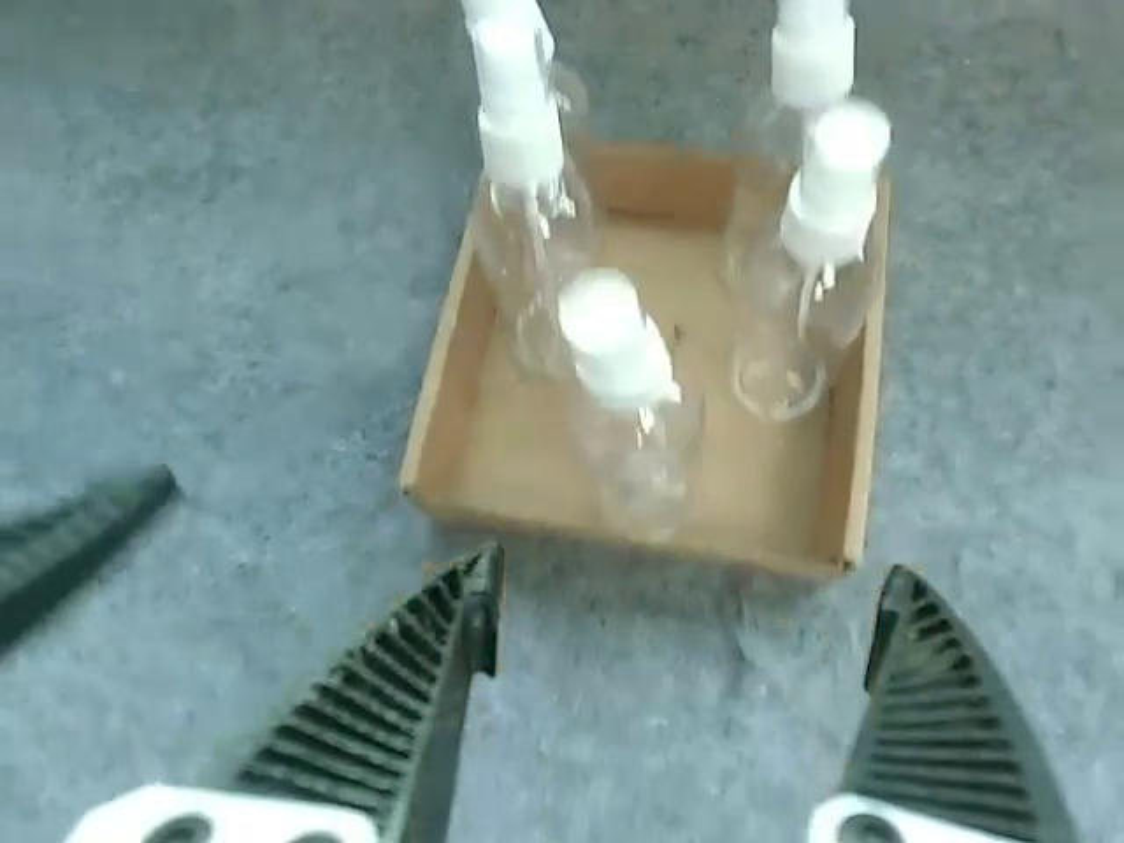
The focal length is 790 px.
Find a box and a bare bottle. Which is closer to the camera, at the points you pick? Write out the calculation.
Box: pixel (782, 490), depth ≈ 29.4 cm
Bare bottle: pixel (536, 215), depth ≈ 23.8 cm
Comparison: 23.8 < 29.4
Answer: bare bottle
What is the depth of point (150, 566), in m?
0.308
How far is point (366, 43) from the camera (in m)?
0.396
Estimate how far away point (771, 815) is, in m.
0.257
